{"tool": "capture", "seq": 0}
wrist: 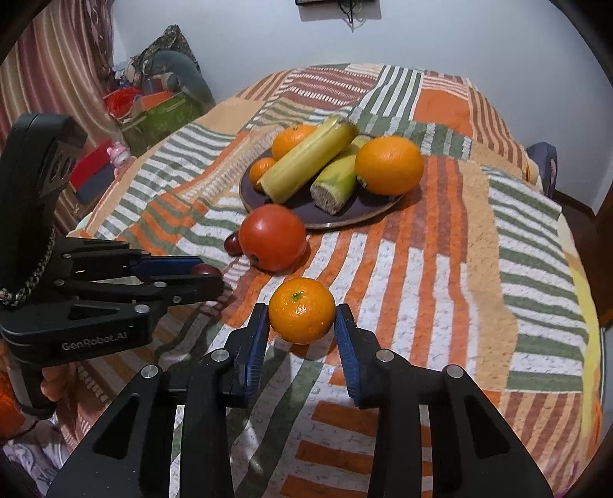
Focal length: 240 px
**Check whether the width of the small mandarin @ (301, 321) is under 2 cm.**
No.

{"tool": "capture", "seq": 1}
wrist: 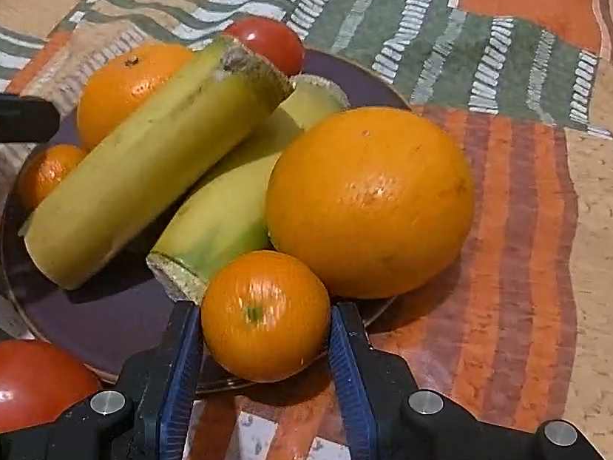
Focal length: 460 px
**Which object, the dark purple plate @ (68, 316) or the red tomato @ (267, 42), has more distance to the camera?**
The red tomato.

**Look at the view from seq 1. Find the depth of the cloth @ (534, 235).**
Roughly 15.5 cm.

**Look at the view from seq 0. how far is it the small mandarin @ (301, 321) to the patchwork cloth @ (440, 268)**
Roughly 12.1 cm.

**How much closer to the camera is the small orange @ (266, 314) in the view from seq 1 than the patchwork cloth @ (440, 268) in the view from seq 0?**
4.8 cm.

